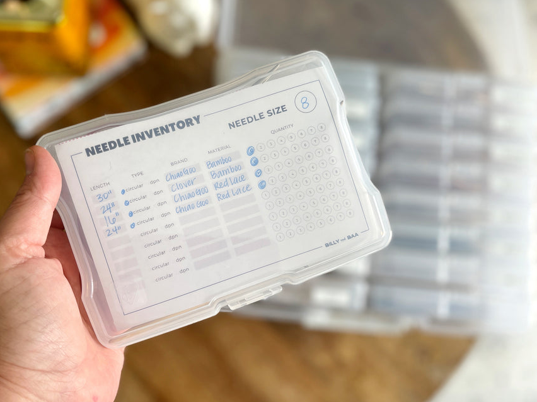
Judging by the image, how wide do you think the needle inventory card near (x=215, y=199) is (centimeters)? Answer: 15.4 centimeters.
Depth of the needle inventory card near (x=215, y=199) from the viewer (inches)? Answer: 13.2 inches.
